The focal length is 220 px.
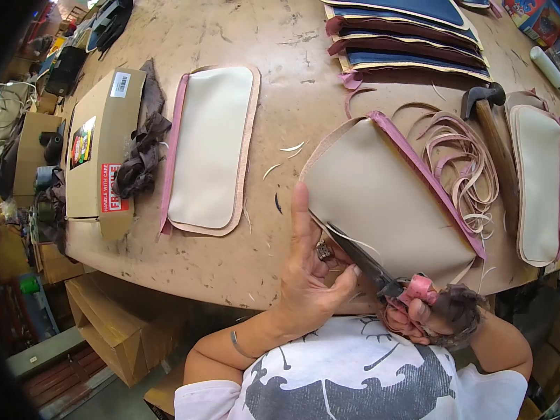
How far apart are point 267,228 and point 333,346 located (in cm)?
15.0

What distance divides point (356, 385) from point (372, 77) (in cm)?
33.0

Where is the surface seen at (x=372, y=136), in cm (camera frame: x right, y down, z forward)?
(8.2, -6.7, 17.2)

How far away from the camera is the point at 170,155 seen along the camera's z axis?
0.26m

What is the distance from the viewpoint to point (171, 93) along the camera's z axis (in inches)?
10.90

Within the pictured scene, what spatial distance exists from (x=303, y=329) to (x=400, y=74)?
0.29 meters

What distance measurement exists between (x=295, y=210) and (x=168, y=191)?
0.19 m

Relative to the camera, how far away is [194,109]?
0.25 meters

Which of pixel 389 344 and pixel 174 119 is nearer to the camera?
pixel 389 344

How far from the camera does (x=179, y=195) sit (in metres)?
0.26

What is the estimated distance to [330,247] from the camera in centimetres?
19.3

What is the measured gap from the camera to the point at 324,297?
16.5cm

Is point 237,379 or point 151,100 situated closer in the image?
point 237,379

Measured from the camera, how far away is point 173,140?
0.840 ft

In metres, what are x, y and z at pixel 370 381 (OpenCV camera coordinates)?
(0.081, 0.165, 0.142)

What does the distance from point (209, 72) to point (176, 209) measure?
19.0 cm

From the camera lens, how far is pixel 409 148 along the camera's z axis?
17.1 cm

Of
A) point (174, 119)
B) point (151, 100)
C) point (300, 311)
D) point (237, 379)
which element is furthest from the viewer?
point (151, 100)

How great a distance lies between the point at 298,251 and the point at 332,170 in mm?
72

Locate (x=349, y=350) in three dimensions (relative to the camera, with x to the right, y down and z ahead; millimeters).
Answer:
(67, 142, 173)

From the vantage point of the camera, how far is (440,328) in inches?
5.18

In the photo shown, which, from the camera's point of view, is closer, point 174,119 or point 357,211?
point 357,211

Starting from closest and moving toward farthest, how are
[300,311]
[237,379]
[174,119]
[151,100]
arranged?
[300,311] < [237,379] < [174,119] < [151,100]
